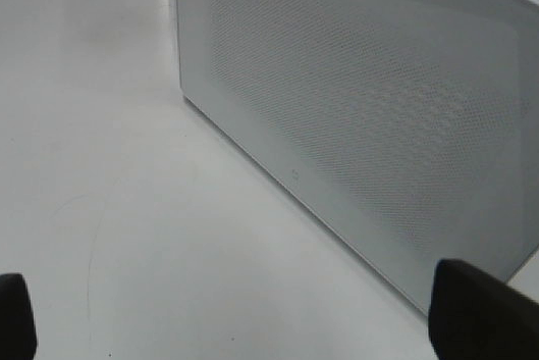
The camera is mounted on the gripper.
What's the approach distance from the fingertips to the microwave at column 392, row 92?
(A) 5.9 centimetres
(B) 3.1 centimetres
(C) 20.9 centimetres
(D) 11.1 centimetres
C

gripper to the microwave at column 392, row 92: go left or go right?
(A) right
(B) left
A

